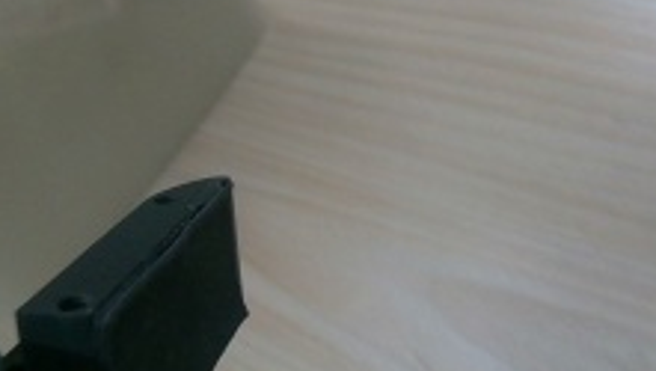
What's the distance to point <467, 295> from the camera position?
Roughly 6.3 inches.
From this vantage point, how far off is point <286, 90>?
It's roughly 8.7 inches from the lens.
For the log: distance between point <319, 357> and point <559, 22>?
Approximately 5.0 inches.
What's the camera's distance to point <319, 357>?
It's roughly 6.5 inches from the lens.
